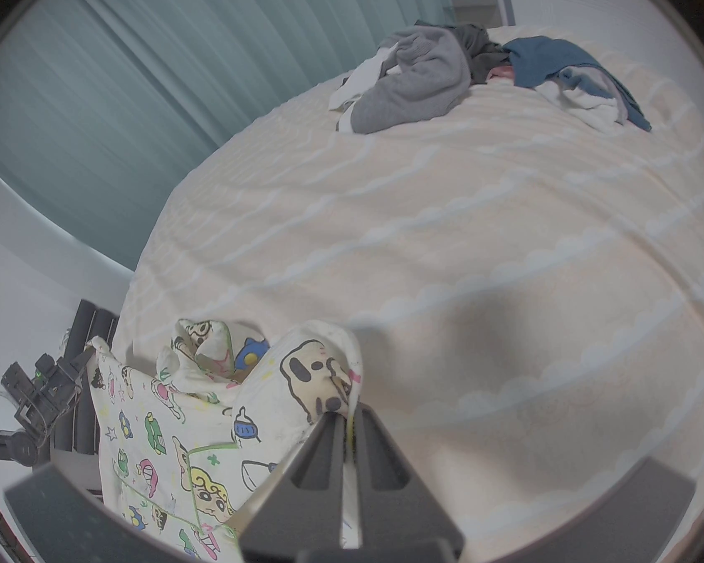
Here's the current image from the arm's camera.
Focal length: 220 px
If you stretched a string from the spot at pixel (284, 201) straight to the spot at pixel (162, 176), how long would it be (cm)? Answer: About 150.8 cm, straight-line.
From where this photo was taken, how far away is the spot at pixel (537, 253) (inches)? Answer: About 5.1 in.
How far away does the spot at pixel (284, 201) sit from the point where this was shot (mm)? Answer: 285 mm.
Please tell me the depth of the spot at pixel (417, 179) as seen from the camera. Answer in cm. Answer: About 21.0 cm from the camera.
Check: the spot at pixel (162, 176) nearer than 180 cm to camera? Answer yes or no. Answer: yes
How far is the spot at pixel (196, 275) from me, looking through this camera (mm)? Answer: 296 mm from the camera.
